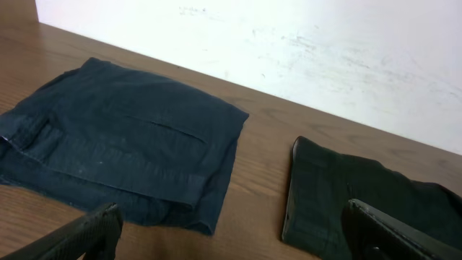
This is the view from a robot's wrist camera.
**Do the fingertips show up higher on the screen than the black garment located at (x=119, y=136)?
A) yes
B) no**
B)

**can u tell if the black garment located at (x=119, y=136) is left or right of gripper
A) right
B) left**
B)

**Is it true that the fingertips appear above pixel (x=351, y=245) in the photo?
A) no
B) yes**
B)

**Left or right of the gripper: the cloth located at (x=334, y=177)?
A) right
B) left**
A)

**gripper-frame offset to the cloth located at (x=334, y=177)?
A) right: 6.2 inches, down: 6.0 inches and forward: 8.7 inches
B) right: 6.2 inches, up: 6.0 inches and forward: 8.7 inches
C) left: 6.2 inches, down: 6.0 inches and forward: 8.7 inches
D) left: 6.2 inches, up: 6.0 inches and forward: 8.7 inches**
A)

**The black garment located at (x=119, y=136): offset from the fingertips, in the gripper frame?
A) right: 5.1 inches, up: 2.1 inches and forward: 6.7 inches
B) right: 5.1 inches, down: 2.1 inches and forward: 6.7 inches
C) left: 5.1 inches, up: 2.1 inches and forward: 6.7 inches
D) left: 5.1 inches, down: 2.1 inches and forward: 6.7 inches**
D)

